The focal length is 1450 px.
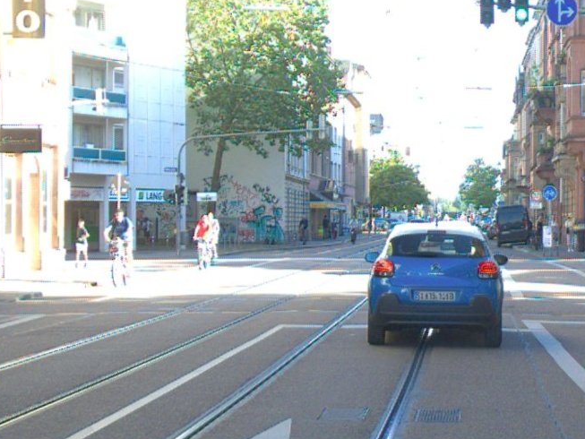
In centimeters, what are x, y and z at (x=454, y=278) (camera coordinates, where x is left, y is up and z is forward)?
(-194, -68, 1726)

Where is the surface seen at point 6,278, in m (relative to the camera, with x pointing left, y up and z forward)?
(7.08, -1.39, 37.26)

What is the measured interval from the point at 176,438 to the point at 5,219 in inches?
1108

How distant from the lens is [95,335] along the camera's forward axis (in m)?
19.8

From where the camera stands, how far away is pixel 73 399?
1281 cm

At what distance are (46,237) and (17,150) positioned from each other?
485 centimetres

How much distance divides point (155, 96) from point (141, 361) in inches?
2520

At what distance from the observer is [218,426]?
1091 cm

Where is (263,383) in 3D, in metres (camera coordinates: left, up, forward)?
(0.26, -1.49, 13.81)

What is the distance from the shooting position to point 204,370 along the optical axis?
48.7 feet

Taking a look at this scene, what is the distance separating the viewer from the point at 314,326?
2073cm

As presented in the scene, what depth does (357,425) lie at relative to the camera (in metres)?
10.9

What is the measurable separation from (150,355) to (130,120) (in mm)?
58639

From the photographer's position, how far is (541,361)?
15641 millimetres

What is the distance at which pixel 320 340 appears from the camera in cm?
1826

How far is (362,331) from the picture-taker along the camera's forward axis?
19.8 meters
